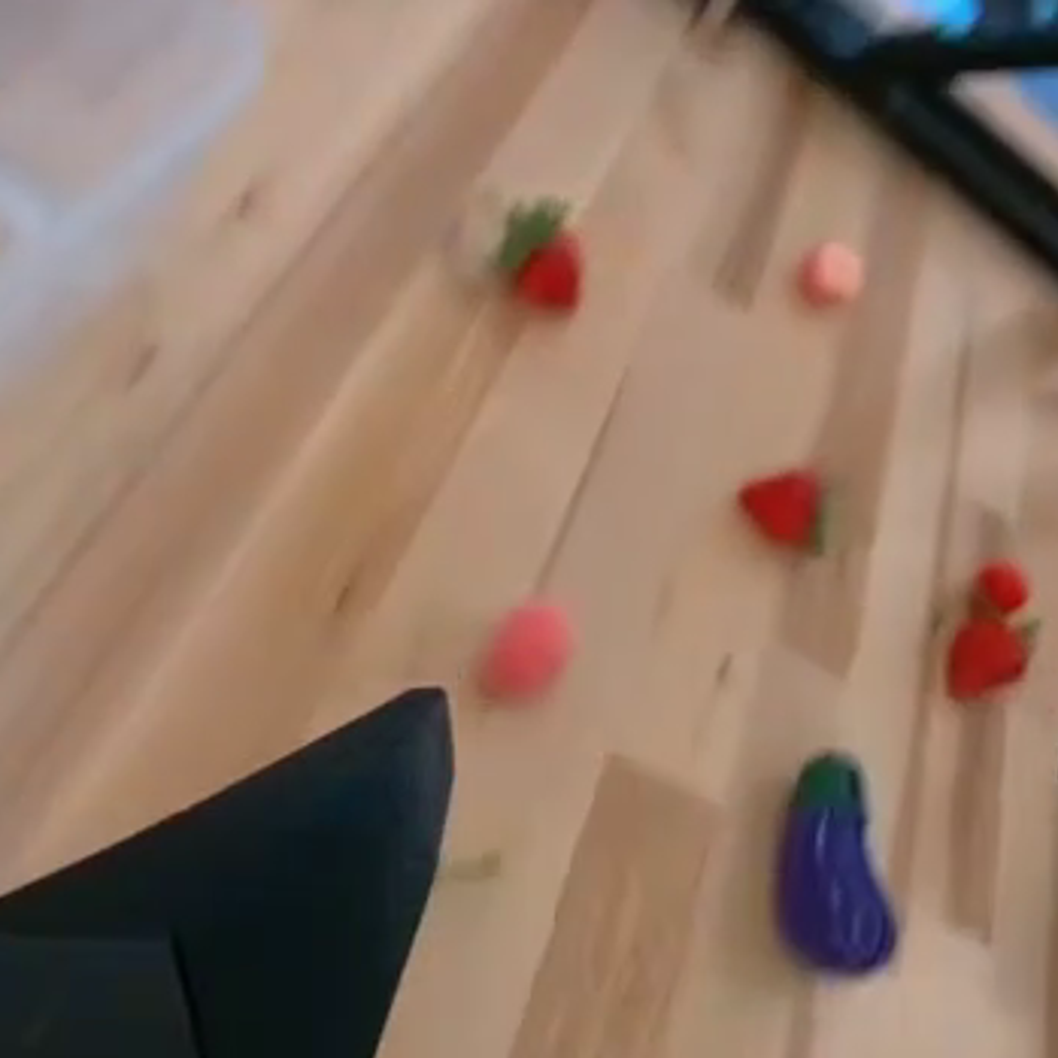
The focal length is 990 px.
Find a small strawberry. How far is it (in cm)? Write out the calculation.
Position in the image: (541, 262)
Edge pixels: (538, 201), (538, 304)
Size in pixels = 304 - 201 = 103 px
Actual size ~ 3.9 cm
Depth = focal length * actual size / size in pixels = 990 * 3.9 / 103 = 37.5 cm
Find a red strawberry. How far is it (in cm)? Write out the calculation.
Position in the image: (783, 501)
Edge pixels: (747, 512), (823, 512)
Size in pixels = 823 - 747 = 76 px
Actual size ~ 3.1 cm
Depth = focal length * actual size / size in pixels = 990 * 3.1 / 76 = 40.4 cm
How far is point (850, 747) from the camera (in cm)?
38.0
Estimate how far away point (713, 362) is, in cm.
42.8
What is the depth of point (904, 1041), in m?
0.338
